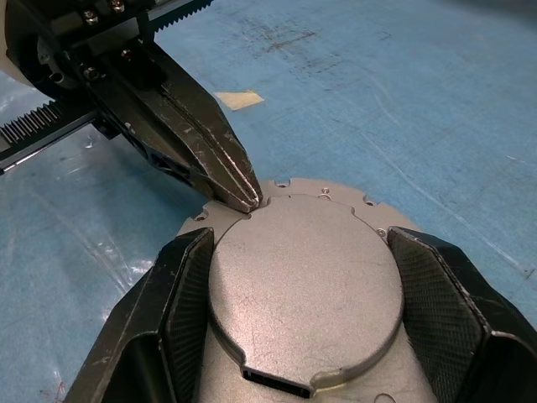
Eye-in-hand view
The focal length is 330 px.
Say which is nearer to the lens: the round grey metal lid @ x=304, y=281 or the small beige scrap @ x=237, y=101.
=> Going with the round grey metal lid.
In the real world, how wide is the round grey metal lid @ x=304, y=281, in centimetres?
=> Best guess: 5.3 centimetres.
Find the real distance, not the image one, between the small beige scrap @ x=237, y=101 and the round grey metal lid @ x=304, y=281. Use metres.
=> I'd say 0.169 metres.
